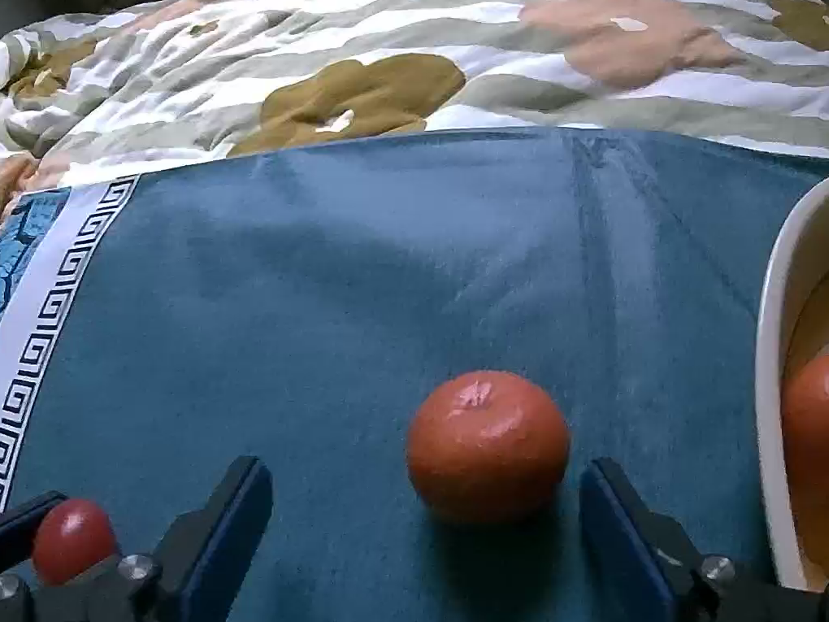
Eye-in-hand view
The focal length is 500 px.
0.09 m: is the orange at (487, 446) wider than that? Yes or no? no
Estimate the distance between the camera and the white bowl at (773, 350). Give it in m. 0.093 m
From the camera, how far is the orange at (487, 446) in m? 0.101 m
